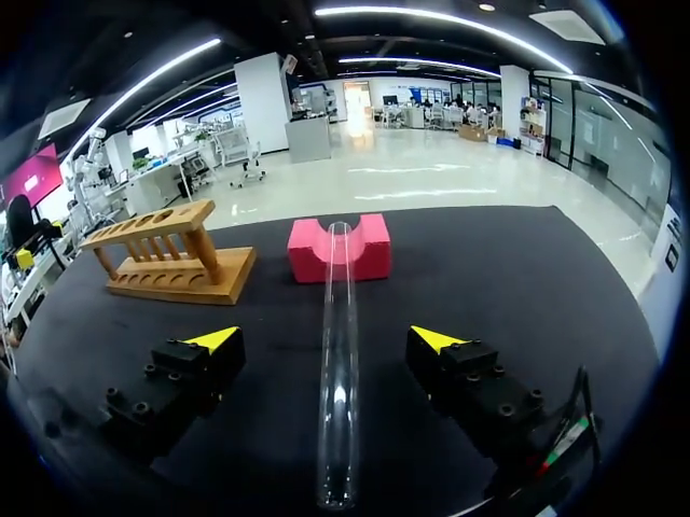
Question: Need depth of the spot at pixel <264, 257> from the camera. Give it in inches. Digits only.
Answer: 9.1

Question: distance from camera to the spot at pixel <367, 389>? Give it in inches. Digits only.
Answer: 4.5

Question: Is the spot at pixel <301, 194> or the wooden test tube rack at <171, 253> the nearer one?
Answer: wooden test tube rack at <171, 253>

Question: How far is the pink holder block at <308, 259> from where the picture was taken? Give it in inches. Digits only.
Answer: 7.0

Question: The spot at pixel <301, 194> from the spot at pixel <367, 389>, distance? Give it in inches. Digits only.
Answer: 99.3

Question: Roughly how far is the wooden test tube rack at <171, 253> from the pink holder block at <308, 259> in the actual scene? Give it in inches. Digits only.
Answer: 6.9

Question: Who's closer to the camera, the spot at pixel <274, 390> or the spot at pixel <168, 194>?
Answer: spot at pixel <274, 390>

